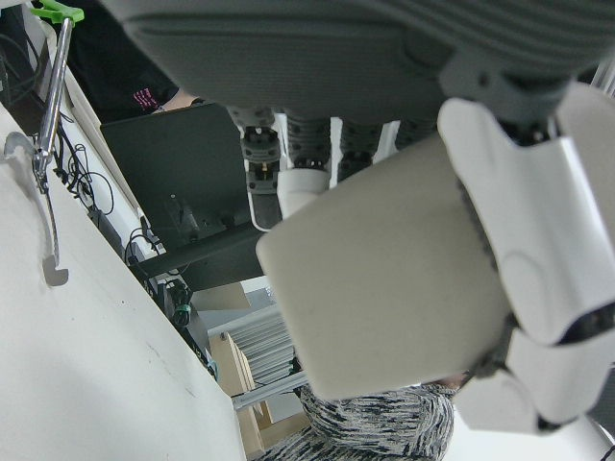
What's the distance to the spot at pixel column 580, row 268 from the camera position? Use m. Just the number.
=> 0.075
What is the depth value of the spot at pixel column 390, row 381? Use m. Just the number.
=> 0.116
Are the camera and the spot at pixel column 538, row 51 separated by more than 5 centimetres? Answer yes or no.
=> yes
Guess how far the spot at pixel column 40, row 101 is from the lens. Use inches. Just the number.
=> 25.3
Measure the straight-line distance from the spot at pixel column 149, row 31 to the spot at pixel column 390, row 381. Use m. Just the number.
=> 0.097
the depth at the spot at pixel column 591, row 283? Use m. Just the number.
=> 0.076
